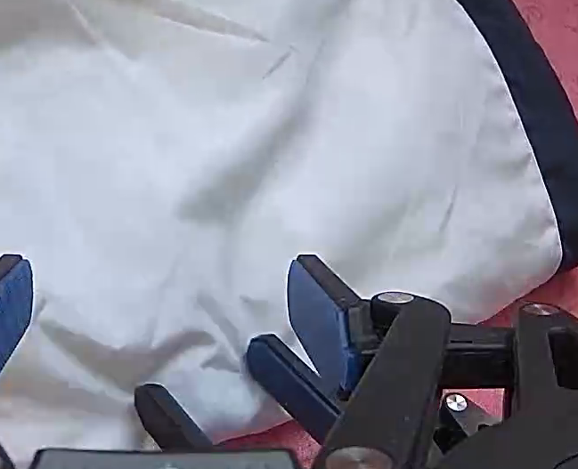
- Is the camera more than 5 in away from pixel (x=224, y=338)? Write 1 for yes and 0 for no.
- 1
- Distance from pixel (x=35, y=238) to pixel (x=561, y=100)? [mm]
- 240 mm
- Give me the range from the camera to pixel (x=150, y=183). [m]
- 0.218 m
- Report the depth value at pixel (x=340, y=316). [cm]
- 10.9 cm
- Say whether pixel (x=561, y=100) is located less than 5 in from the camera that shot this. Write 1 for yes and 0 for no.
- 0
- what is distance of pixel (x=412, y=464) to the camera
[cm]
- 7.0 cm
